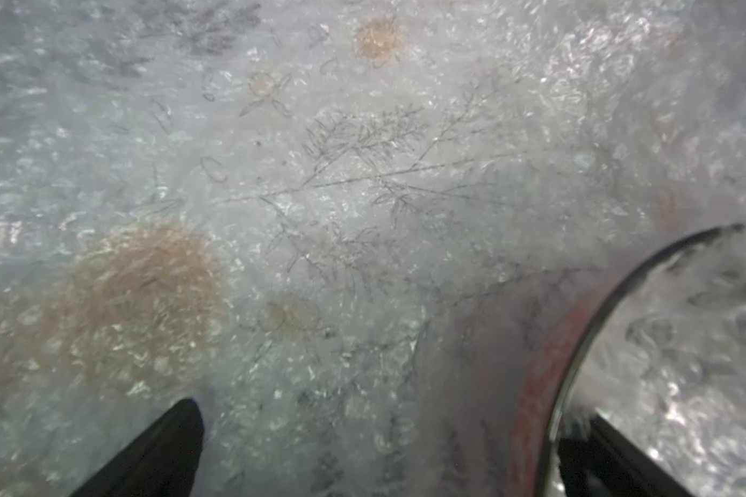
The sideways and vertical offset from the gripper's axis to the bubble wrap at pixel (279, 199) is 0.031 m to the left and 0.035 m up.
The photo places the bubble wrap at pixel (279, 199) at a depth of 0.122 m.
